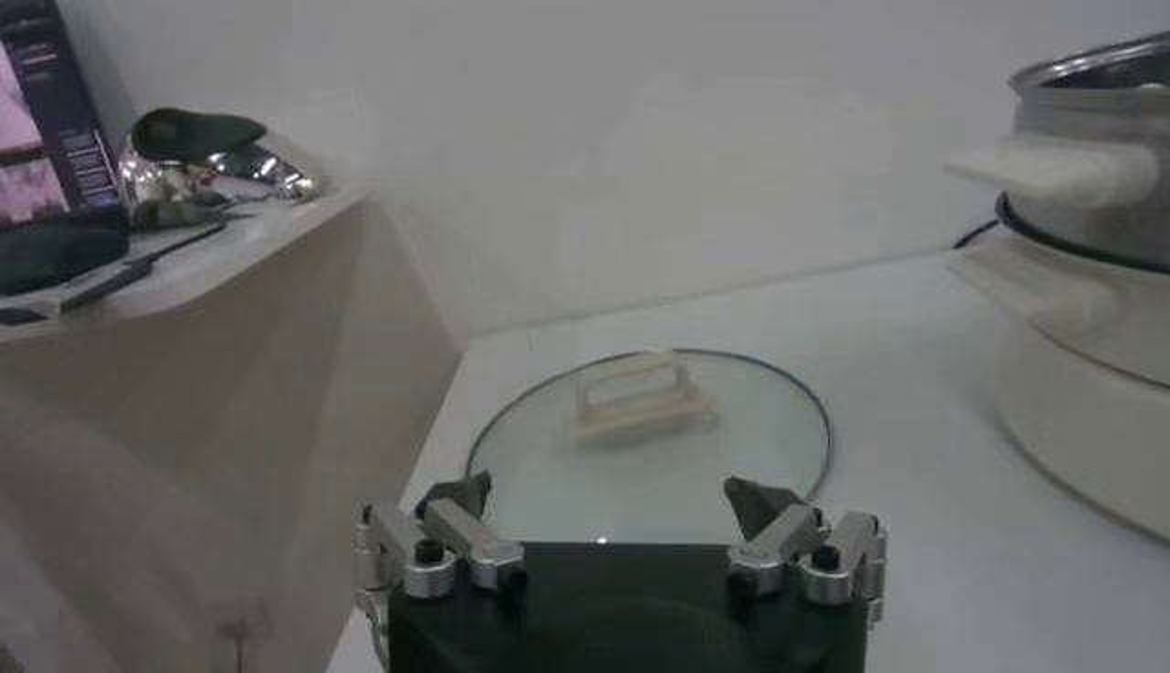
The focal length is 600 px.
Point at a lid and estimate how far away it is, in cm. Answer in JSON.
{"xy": [615, 447], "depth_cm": 47.0}
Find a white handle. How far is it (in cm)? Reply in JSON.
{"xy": [1057, 300], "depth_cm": 28.3}
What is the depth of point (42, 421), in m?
0.804
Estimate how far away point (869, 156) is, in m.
0.646
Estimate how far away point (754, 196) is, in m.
0.665
